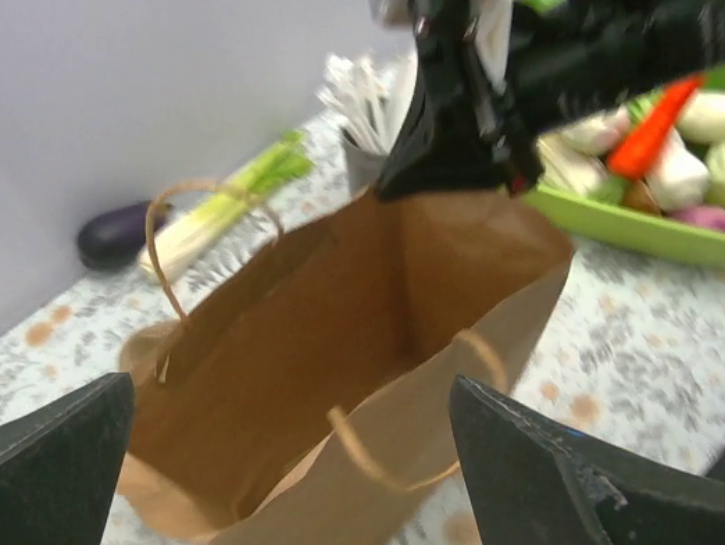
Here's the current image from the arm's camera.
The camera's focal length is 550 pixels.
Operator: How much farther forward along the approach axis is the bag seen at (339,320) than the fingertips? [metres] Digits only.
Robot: 0.201
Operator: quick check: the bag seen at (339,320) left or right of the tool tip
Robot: right
